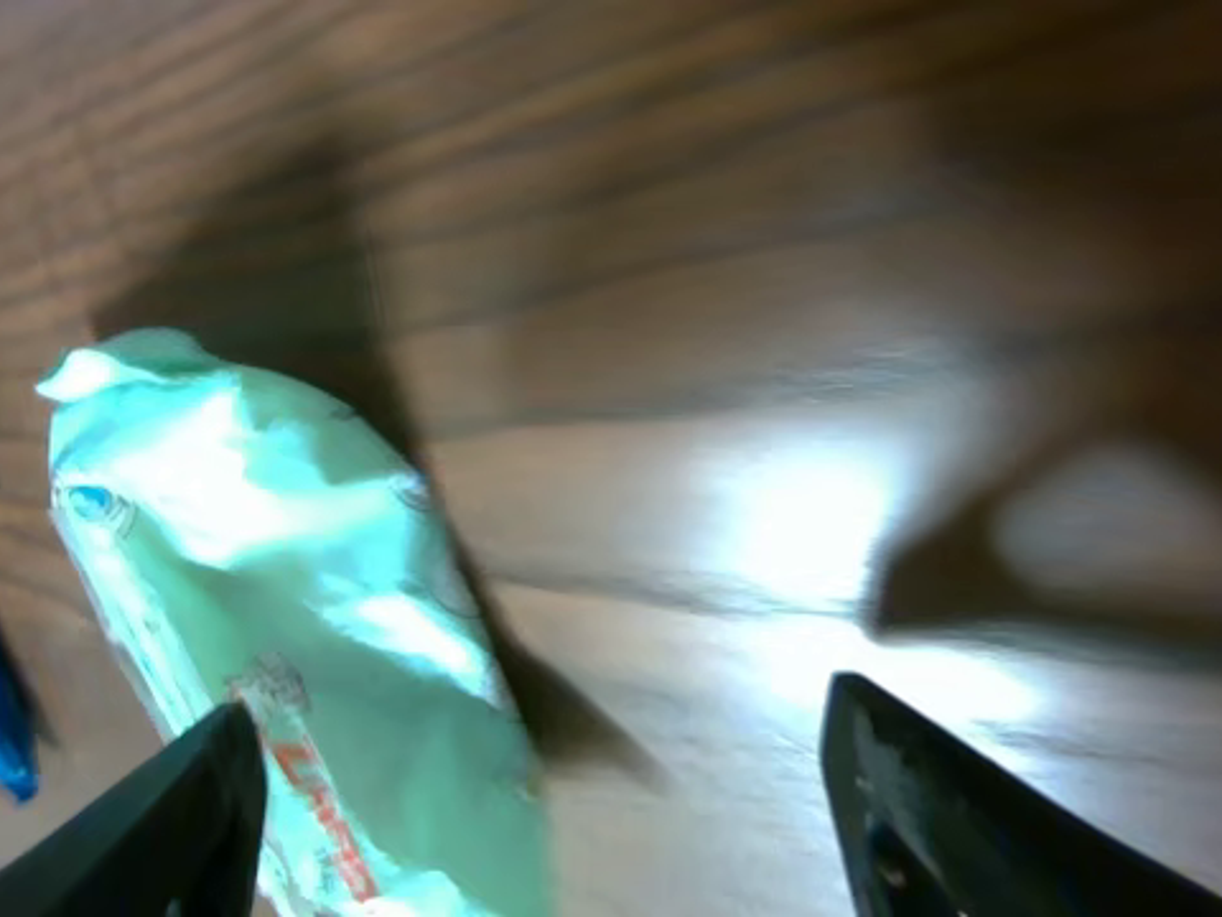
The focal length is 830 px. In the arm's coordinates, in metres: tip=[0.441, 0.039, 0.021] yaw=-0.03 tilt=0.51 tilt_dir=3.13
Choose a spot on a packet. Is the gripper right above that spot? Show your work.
Packet: at (253, 531)
Going straight down, the gripper lands at: (630, 612)
Gap right in the image ≈ -0.050 m
Gap up in the image ≈ 0.010 m
Image right, in the arm's axes = (cos(yaw), sin(yaw)) = (cos(-0.03), sin(-0.03)) = (1.000, -0.030)
Image up, in the arm's axes = (-sin(yaw), cos(yaw)) = (0.030, 1.000)
Move = gap right × image right + gap up × image up = -0.050 × (1.000, -0.030) + 0.010 × (0.030, 1.000) = (-0.050, 0.011) m
Target = tip + move = (0.441, 0.039) + (-0.050, 0.011) = (0.391, 0.050) m
Length of the move = √((-0.050)² + 0.011²) = 0.051 m
Lined up (within 0.02 m)? 0.051 ≥ 0.02, so no
